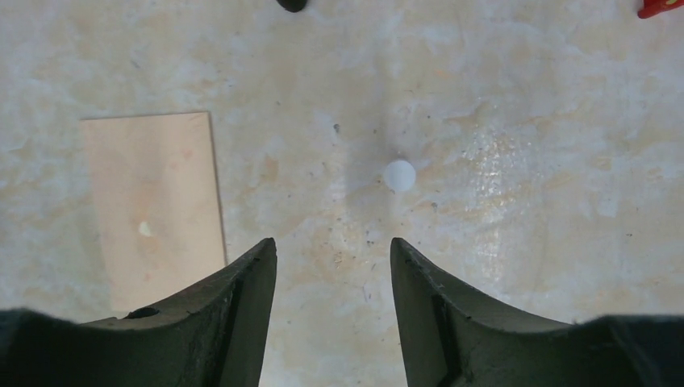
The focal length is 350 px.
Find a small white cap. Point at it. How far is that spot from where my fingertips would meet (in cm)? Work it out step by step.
Where the fingertips would meet: pixel (332, 244), depth ≈ 14.9 cm
Small white cap: pixel (400, 171), depth ≈ 21.7 cm
Ahead = object depth - fingertip depth = 21.7 - 14.9 = 6.8 cm
Right of the fingertips ≈ 4.0 cm
Down from the fingertips ≈ -3.6 cm
Straight-line distance = √(ahead² + right² + down²) = √(6.8² + 4.0² + (-3.6)²) = 8.7 cm
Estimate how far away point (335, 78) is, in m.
0.23
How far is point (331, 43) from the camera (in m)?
0.23
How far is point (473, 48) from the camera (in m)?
0.21
